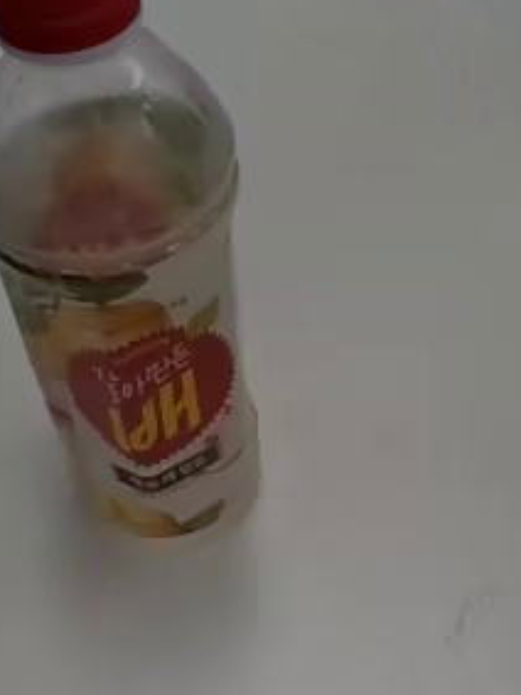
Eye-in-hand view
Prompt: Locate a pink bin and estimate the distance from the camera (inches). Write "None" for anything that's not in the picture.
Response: None

